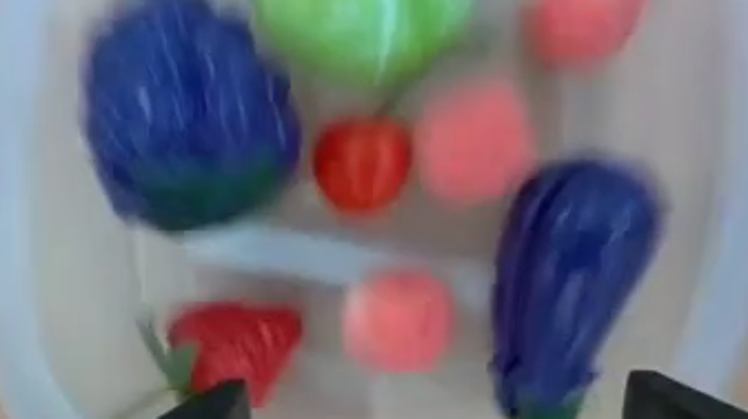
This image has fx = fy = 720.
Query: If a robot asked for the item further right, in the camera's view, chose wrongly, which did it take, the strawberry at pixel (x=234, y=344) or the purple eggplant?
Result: The strawberry.
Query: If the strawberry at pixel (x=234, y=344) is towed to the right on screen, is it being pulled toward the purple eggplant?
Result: Yes.
